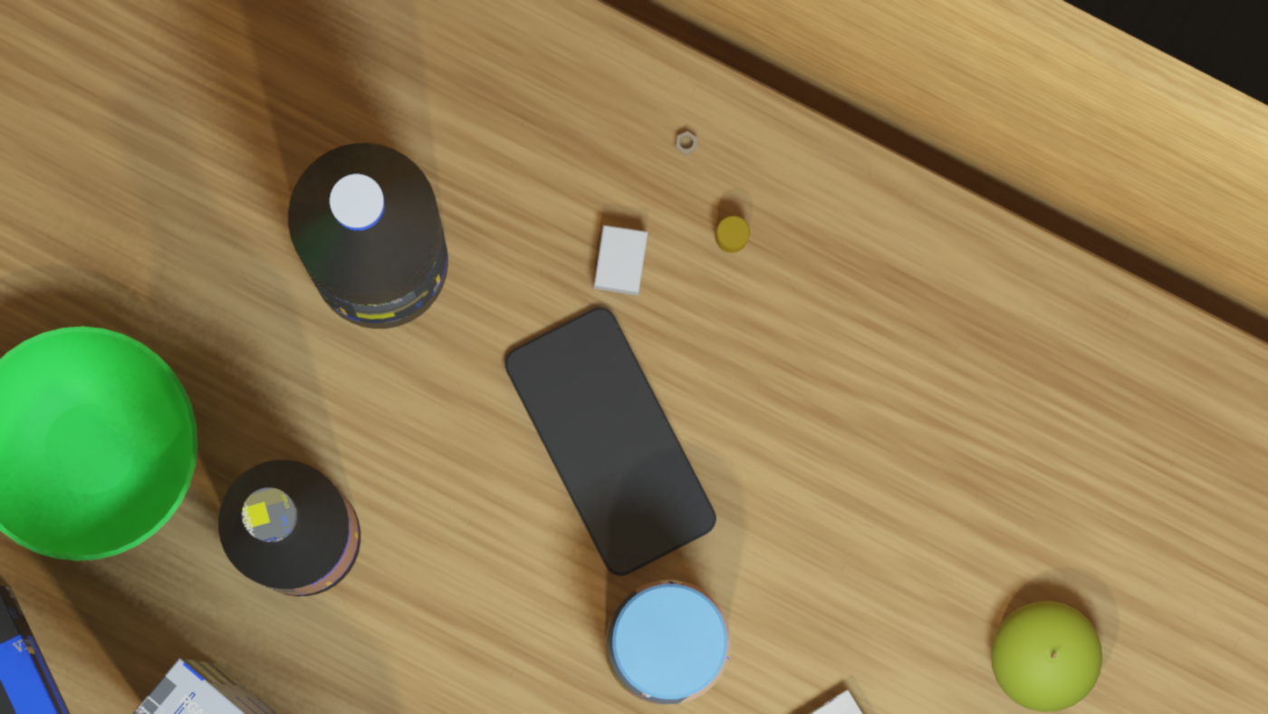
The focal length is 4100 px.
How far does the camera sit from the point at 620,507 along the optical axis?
2.610 metres

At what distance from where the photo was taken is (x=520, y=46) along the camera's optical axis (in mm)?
2643

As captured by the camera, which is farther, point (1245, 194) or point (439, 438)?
point (439, 438)

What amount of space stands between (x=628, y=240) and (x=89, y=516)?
384 millimetres

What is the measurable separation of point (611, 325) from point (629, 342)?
0.017 m

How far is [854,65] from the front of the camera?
8.368 ft

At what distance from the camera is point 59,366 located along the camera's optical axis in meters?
2.600

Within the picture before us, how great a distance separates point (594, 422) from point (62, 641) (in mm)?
365

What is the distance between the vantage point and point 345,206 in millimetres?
2319

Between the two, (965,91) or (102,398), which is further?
(102,398)

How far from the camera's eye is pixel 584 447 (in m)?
2.613

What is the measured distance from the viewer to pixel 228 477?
261.5 cm

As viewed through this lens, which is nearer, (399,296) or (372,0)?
(399,296)

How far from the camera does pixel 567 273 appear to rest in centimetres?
263.1

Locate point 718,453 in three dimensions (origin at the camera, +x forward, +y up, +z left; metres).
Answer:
(2.623, -0.062, -0.054)

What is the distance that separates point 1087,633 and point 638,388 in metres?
0.324

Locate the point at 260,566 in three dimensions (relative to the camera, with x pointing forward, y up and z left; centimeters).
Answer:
(240.4, -12.3, 21.9)
